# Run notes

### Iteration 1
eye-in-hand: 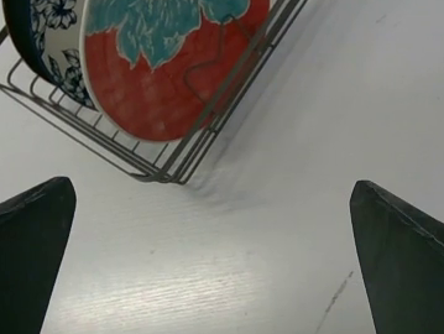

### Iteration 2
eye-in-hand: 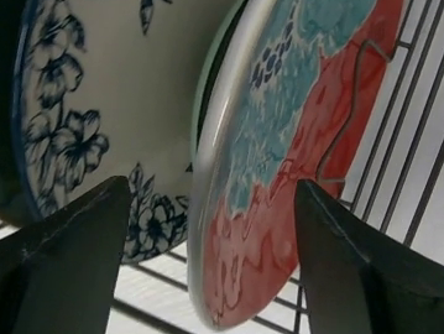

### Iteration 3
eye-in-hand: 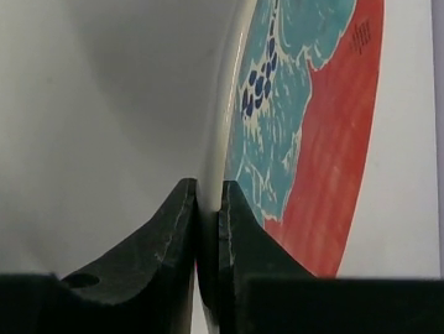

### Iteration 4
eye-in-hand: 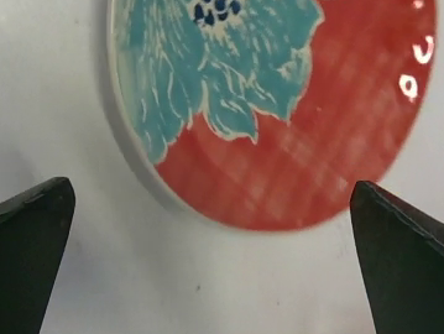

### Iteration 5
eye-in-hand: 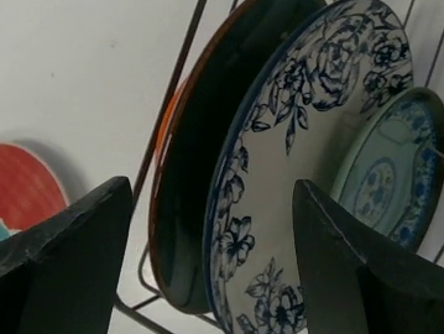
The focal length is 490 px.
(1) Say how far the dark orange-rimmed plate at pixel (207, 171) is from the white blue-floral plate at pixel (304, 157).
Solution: 0.072 m
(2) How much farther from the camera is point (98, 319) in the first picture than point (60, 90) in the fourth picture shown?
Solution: 0.266 m
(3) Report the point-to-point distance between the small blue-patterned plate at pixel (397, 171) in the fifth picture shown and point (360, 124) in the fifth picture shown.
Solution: 0.044 m
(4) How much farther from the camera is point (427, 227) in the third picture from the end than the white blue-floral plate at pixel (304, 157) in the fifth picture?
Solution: 0.334 m
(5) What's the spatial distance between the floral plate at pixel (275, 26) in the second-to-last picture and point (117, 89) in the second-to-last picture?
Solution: 0.099 m
